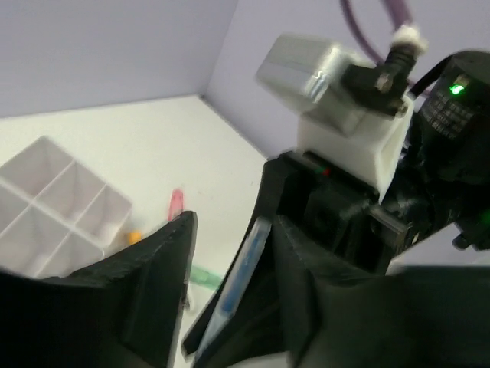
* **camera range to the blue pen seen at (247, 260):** 15.7 centimetres
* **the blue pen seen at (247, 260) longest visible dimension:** 6.8 centimetres
